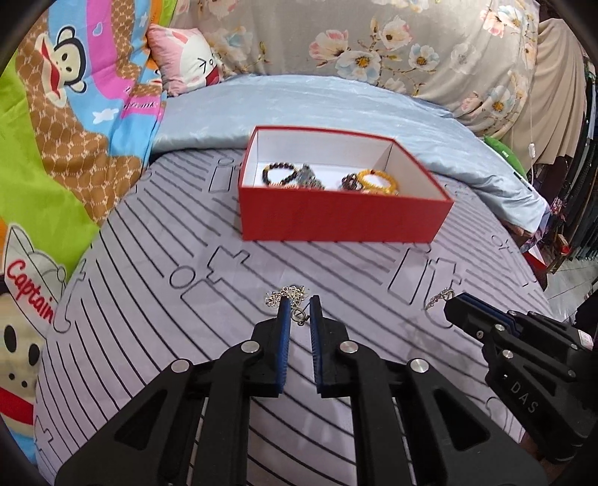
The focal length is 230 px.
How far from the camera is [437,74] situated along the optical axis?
779 millimetres

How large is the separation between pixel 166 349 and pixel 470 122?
1.479 meters

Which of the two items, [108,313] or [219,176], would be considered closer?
[108,313]

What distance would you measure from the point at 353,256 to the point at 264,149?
0.731 ft

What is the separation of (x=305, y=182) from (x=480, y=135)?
126.3 cm

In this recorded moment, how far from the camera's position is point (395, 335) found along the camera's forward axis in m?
0.175

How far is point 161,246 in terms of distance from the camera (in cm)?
21.5

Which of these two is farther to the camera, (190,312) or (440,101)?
(440,101)

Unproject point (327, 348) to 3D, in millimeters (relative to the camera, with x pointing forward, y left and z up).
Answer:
(78, -10, -39)

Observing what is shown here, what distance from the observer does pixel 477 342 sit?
165mm

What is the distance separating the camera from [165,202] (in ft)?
0.871

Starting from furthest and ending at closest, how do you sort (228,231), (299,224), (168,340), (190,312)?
(228,231)
(299,224)
(190,312)
(168,340)

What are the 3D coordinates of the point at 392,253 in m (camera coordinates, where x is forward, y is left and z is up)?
(0.239, -0.103, -0.011)

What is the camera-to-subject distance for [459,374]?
0.145 m

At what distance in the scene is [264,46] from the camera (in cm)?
77.0

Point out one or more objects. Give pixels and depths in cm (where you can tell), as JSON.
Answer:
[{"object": "silver chain", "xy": [285, 294]}, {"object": "dark bead bracelet", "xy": [278, 173]}, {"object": "yellow bead bracelet", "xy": [378, 179]}, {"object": "pink pillow", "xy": [186, 60], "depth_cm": 58.1}, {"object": "red box", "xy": [336, 219], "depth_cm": 21.9}, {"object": "cartoon blanket", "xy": [67, 131]}]

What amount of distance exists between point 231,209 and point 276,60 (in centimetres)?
100.3

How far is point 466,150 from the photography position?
551mm
